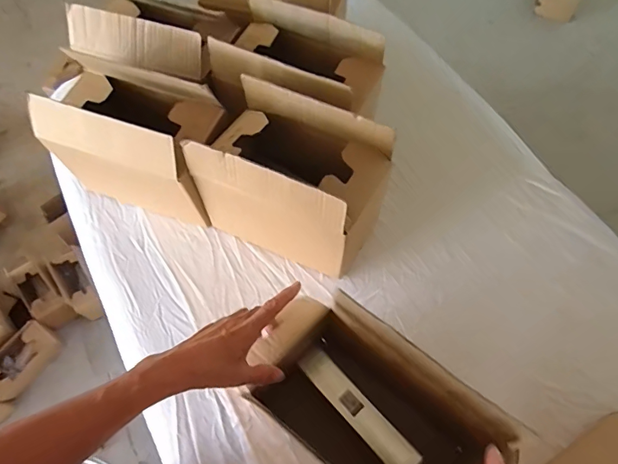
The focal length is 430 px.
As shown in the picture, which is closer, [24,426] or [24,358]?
[24,426]

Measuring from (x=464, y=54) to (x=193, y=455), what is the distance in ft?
6.39

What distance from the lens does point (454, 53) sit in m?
1.97

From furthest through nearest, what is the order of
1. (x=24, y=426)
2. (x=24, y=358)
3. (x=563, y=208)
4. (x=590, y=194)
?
(x=590, y=194) → (x=24, y=358) → (x=563, y=208) → (x=24, y=426)

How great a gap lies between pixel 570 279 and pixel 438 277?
20.5 cm

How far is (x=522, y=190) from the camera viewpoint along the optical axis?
774mm

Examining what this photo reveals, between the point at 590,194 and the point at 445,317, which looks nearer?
the point at 445,317

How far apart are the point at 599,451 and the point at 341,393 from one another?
0.953 ft

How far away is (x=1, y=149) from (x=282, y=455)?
1.59 meters

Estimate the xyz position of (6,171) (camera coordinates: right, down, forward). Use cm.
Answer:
(-109.4, -21.9, 157.0)

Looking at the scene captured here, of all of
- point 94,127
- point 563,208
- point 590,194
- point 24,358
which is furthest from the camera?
point 590,194

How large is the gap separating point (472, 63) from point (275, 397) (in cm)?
176.8

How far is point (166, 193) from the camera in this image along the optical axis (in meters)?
1.09

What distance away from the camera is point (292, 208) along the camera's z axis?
1.836 ft

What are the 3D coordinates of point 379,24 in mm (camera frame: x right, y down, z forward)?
(150, -444, 927)

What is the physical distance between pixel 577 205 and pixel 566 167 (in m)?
0.85

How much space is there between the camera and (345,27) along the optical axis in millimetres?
639

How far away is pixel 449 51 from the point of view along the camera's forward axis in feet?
6.50

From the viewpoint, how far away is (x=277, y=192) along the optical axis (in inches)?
20.96

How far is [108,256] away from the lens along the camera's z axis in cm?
71.8

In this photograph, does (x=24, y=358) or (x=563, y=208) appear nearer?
(x=563, y=208)

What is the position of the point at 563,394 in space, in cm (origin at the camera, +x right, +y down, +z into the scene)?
(38.5, 24.6, 65.5)

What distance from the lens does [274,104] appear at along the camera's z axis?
23.64 inches
